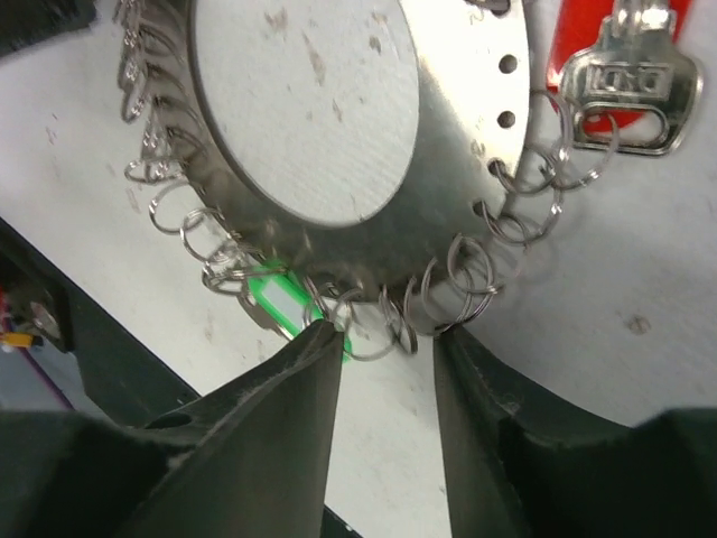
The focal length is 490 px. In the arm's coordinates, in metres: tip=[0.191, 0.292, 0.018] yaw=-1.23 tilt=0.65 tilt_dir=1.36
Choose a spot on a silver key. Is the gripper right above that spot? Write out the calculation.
Silver key: pixel (631, 75)
Spot straight below the gripper: (400, 313)
Gap right in the image ≈ 0.050 m
Gap up in the image ≈ 0.077 m
Image right, in the arm's axes = (cos(yaw), sin(yaw)) = (cos(-1.23), sin(-1.23)) = (0.334, -0.942)
Image up, in the arm's axes = (-sin(yaw), cos(yaw)) = (0.942, 0.334)
Move = gap right × image right + gap up × image up = 0.050 × (0.334, -0.942) + 0.077 × (0.942, 0.334) = (0.089, -0.021) m
Goal = tip + move = (0.191, 0.292) + (0.089, -0.021) = (0.280, 0.271) m
Distance to move = √(0.089² + (-0.021)²) = 0.091 m
Lined up (within 0.02 m)? 0.091 ≥ 0.02, so no
